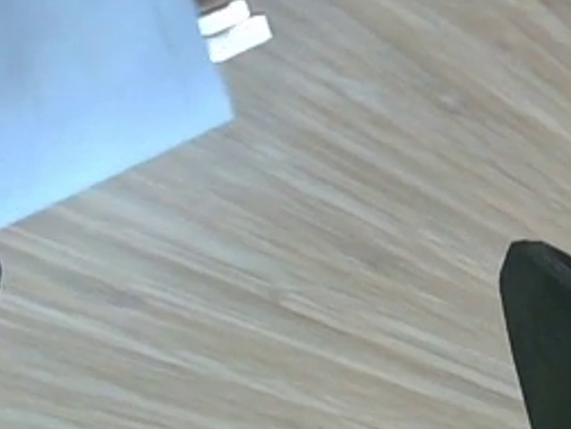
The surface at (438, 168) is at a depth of 10.2 in.
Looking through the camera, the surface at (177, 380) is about 10.1 in away.
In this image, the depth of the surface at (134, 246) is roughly 9.0 in.
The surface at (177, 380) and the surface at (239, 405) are 1.0 in apart.
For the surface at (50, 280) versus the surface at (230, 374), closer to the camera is the surface at (50, 280).
